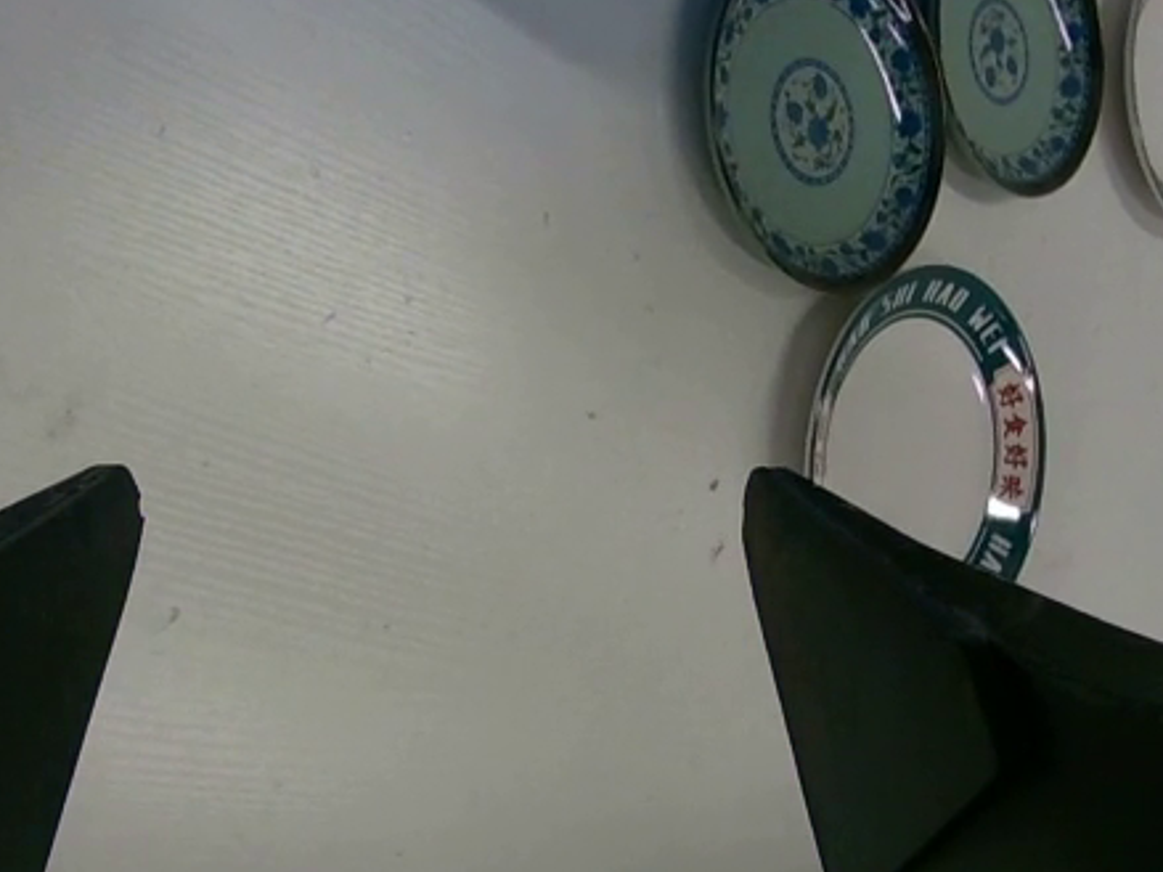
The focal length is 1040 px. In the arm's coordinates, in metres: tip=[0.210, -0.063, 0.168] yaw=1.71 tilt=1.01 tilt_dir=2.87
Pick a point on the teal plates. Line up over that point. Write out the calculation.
Teal plates: pixel (825, 117)
Going straight down, the gripper lands at: (157, 434)
Error right in the picture ≈ 0.278 m
Error up in the picture ≈ 0.125 m
Picture right, in the arm's axes = (cos(yaw), sin(yaw)) = (cos(1.71), sin(1.71)) = (-0.139, 0.990)
Picture up, in the arm's axes = (-sin(yaw), cos(yaw)) = (-0.990, -0.139)
Move = error right × picture right + error up × picture up = 0.278 × (-0.139, 0.990) + 0.125 × (-0.990, -0.139) = (-0.162, 0.258) m
Target = tip + move = (0.210, -0.063) + (-0.162, 0.258) = (0.048, 0.195) m
Length of the move = √((-0.162)² + 0.258²) = 0.305 m
Already lined up (within 0.02 m)? 0.305 ≥ 0.02, so no
